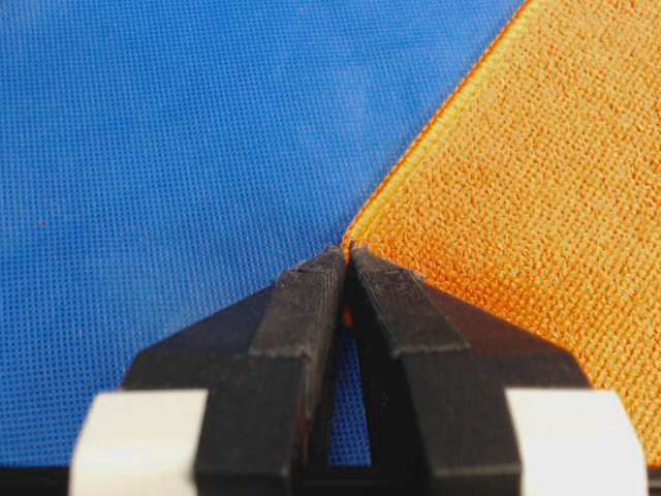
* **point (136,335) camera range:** 5.9 inches
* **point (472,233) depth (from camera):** 6.7 inches
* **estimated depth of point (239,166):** 6.5 inches
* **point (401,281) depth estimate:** 4.6 inches
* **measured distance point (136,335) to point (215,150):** 2.0 inches
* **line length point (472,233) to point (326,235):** 1.6 inches
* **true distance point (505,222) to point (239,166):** 2.8 inches
